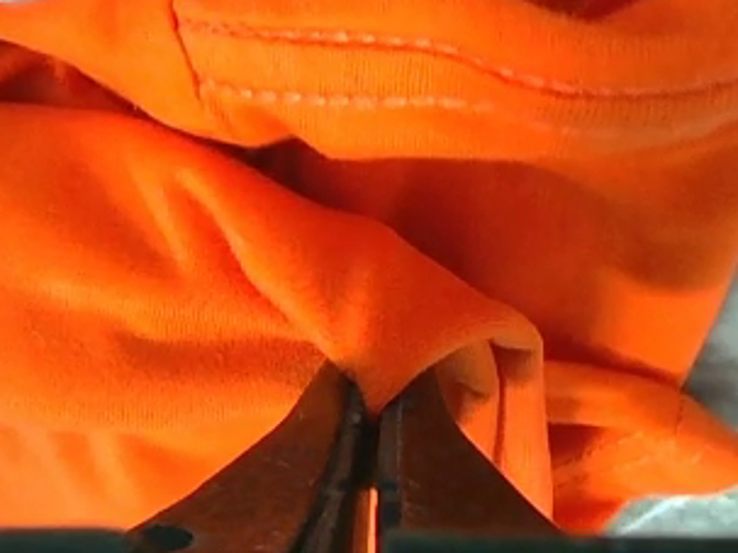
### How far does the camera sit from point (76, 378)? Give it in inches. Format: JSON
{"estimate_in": 5.8}

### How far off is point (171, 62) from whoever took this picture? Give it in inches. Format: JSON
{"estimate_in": 4.8}

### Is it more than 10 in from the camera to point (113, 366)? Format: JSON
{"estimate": false}

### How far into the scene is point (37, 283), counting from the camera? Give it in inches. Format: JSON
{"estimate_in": 5.8}

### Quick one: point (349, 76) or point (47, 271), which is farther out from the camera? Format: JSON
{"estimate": "point (47, 271)"}

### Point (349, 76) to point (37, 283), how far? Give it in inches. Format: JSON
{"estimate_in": 2.5}

